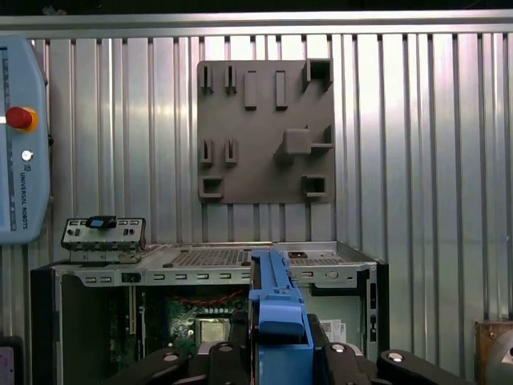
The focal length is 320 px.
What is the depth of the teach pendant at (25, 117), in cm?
45.4
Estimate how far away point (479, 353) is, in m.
0.49
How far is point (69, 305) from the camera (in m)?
0.34
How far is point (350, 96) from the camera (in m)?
0.49
